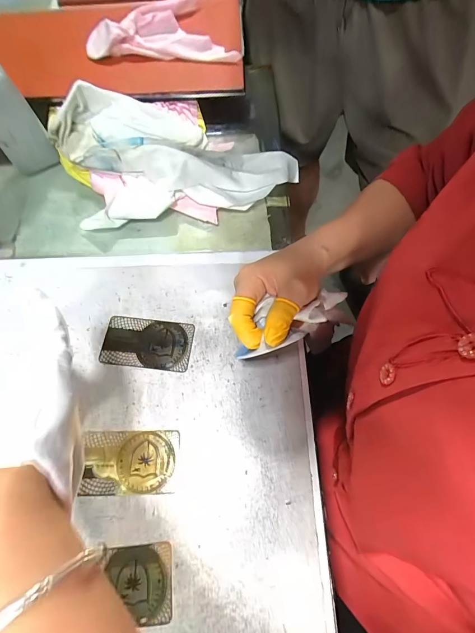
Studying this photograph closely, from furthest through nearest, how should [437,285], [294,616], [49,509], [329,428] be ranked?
[329,428]
[294,616]
[437,285]
[49,509]

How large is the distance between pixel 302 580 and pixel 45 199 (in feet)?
1.589

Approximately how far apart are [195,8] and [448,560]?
0.685 meters

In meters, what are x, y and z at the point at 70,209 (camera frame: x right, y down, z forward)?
(-0.205, -0.132, 0.394)

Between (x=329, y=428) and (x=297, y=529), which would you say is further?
(x=329, y=428)

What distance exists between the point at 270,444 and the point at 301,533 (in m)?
0.067

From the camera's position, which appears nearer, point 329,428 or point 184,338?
point 184,338

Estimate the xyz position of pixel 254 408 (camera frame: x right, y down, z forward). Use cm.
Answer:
(1.5, 8.1, 28.5)

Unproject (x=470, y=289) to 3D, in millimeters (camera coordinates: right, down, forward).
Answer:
(114, -13, 157)

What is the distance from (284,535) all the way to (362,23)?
60.6 centimetres

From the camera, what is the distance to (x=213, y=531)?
250mm

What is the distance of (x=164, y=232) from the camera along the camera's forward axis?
372mm

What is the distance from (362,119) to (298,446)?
0.547m

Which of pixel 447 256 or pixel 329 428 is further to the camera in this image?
pixel 329 428

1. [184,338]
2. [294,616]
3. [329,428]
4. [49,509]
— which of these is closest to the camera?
[49,509]

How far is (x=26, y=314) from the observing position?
13.32 inches

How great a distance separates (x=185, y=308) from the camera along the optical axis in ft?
1.067

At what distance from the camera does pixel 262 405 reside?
11.23 inches

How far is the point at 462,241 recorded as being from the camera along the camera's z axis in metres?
0.164

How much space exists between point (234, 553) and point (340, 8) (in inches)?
25.00

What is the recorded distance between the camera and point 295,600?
0.752ft

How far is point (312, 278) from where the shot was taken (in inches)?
10.19

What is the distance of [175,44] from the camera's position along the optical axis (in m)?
0.436
